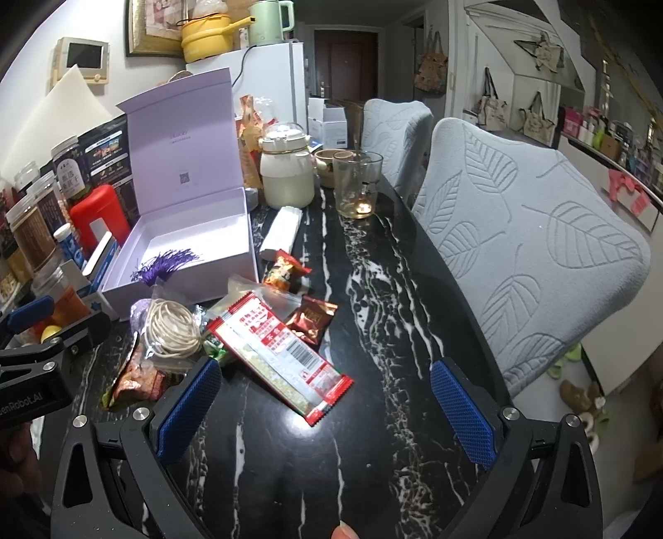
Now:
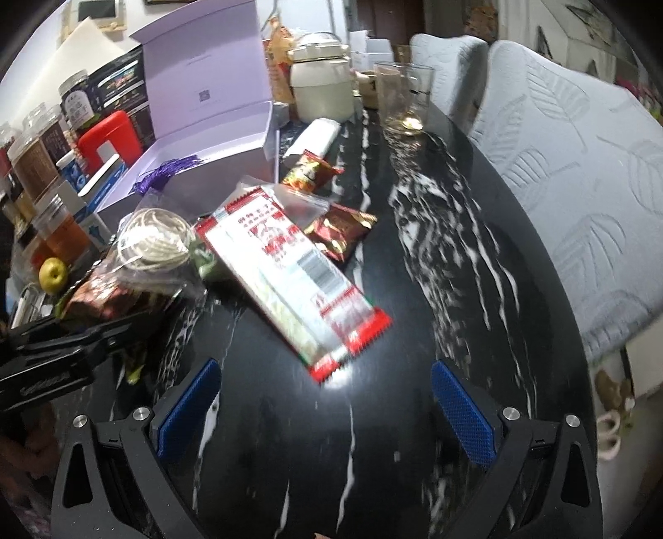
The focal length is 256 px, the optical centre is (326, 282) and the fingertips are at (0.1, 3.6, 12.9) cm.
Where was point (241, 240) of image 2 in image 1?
[245, 336]
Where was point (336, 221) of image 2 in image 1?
[309, 313]
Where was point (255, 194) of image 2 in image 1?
[248, 296]
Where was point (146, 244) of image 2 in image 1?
[166, 336]
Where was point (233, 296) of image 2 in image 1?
[239, 371]
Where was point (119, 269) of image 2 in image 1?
[151, 357]
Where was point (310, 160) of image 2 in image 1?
[286, 262]
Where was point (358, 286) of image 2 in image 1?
[329, 361]
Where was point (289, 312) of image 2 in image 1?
[286, 383]
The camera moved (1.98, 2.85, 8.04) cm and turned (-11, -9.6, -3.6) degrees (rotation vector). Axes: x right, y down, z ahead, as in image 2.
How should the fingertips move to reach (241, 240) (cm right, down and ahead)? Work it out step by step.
In image 1: (245, 336)
Lens distortion: small
Without the rotation = (245, 336) rotated by (11, 9.6, 3.6) degrees = (290, 281)
Shift in x = 290 - 241 = 49 px
Pixels from centre = 290 - 326 = -36 px
Depth = (focal length * move right - pixels from centre * move ahead) / shift = (256 * 1.98 - (-36) * 8.04) / 49 = (506.88 - (-289.44)) / 49 = 796.32 / 49 = 16.3 cm
Right of the camera: about -5.6 cm
Down from the camera: about -2.8 cm
Offset = (right, down, depth) - fingertips = (-5.6, -2.8, 16.3) - (0.1, 3.6, 12.9) = (-5.7, -6.4, 3.4) cm
Between the fingers? no
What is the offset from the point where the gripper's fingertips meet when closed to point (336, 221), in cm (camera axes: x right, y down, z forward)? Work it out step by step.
In image 1: (309, 313)
Lens distortion: small
Without the rotation = (309, 313) rotated by (11, 9.6, 3.6) degrees = (352, 264)
Shift in y = 264 - 221 = 43 px
Pixels from centre = 264 - 282 = -18 px
Depth = (focal length * move down - pixels from centre * move ahead) / shift = (256 * 2.85 - (-18) * 8.04) / 43 = (729.6 - (-144.72)) / 43 = 874.32 / 43 = 20.3 cm
Right of the camera: about 0.8 cm
Down from the camera: about -5.0 cm
Offset = (right, down, depth) - fingertips = (0.8, -5.0, 20.3) - (0.1, 3.6, 12.9) = (0.7, -8.6, 7.4) cm
Between the fingers? no
